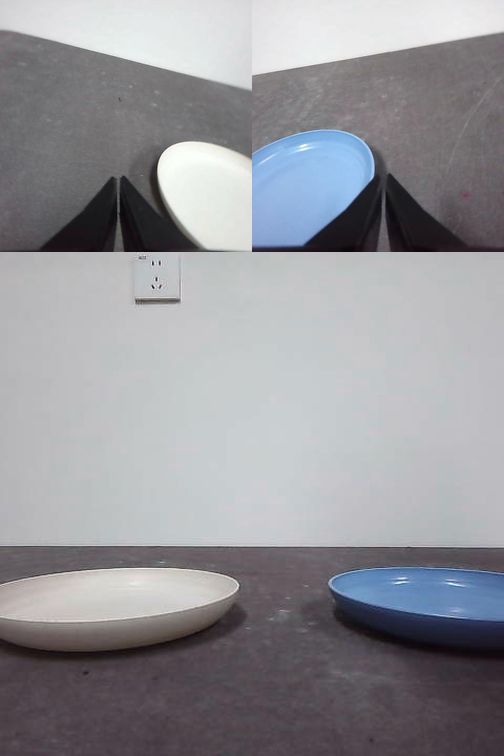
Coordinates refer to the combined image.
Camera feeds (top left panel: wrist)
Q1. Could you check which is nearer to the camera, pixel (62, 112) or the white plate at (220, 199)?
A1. the white plate at (220, 199)

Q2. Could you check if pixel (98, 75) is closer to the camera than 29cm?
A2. no

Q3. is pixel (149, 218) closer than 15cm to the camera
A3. yes

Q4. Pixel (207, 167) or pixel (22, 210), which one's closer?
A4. pixel (22, 210)

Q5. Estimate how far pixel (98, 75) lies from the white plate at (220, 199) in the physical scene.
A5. ~37.8cm

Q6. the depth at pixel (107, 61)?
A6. ~66.4cm

